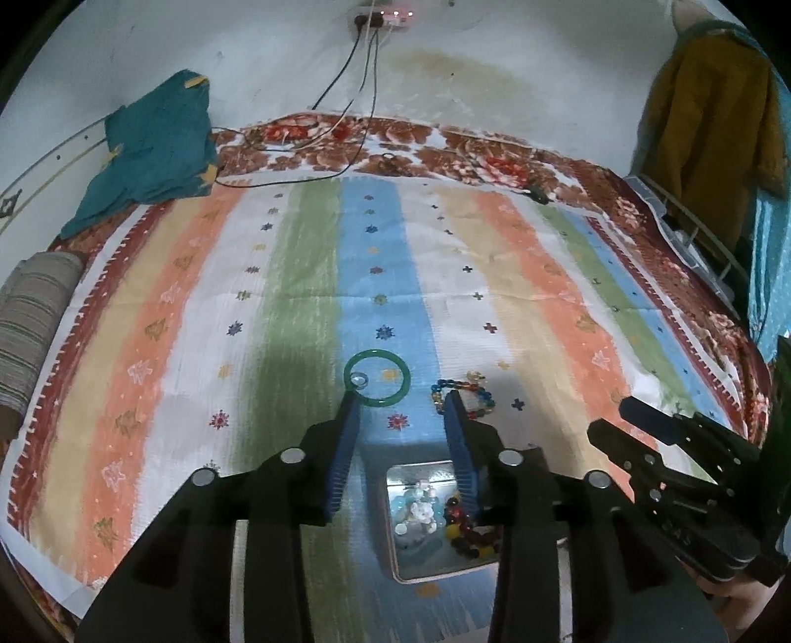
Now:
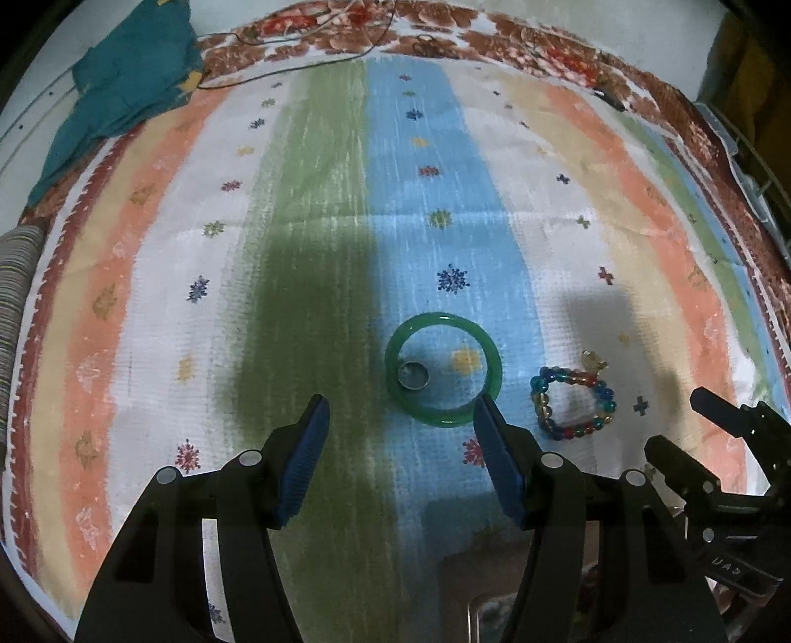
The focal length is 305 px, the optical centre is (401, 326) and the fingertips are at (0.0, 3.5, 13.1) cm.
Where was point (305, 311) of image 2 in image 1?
[300, 346]
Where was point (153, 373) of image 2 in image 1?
[197, 374]
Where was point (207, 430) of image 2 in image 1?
[236, 405]
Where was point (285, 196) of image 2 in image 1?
[288, 281]
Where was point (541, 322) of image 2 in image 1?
[438, 355]
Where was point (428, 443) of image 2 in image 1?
[366, 416]
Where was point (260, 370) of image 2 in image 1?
[272, 373]
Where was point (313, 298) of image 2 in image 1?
[304, 340]
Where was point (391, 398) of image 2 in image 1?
[346, 391]
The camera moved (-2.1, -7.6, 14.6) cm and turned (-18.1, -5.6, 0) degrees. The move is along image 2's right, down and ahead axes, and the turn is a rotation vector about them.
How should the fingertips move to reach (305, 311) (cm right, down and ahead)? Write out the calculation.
Same point in image 1: (300, 346)
Lens distortion: small
Without the rotation = (300, 346) rotated by (18.1, 5.6, 0) degrees = (330, 249)
Disparity in y = 249 - 311 = -62 px
Pixels from centre = 249 - 326 = -77 px
Depth = (focal length * move down - pixels from centre * move ahead) / disparity = (305 * (-7.6) - (-77) * 14.6) / (-62) = (-2318 - (-1124.2)) / (-62) = -1193.8 / (-62) = 19.3 cm
Right of the camera ≈ -6.3 cm
Down from the camera ≈ -1.0 cm
Offset = (right, down, depth) - fingertips = (-6.3, -1.0, 19.3) - (0.0, 3.5, 13.1) = (-6.3, -4.5, 6.2) cm
Between the fingers? no
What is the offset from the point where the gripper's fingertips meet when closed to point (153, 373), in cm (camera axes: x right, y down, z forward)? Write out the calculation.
Same point in image 1: (197, 374)
Lens distortion: large, but it has little effect on this depth
Without the rotation = (197, 374) rotated by (18.1, 5.6, 0) degrees = (238, 277)
Disparity in y = 277 - 373 = -96 px
Pixels from centre = 277 - 326 = -49 px
Depth = (focal length * move down - pixels from centre * move ahead) / disparity = (305 * (-7.6) - (-49) * 14.6) / (-96) = (-2318 - (-715.4)) / (-96) = -1602.6 / (-96) = 16.7 cm
Right of the camera ≈ -18.2 cm
Down from the camera ≈ 3.4 cm
Offset = (right, down, depth) - fingertips = (-18.2, 3.4, 16.7) - (0.0, 3.5, 13.1) = (-18.2, -0.1, 3.6) cm
Between the fingers? no
